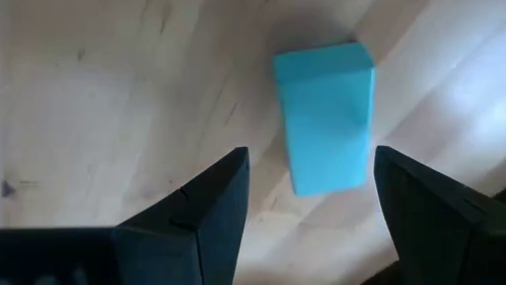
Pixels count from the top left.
The teal block — how wide is it in reality? Give it in inches. A rough figure will do.
1 inch
Depth to the teal block, please. Give it in inches. A rough figure will do.
4 inches
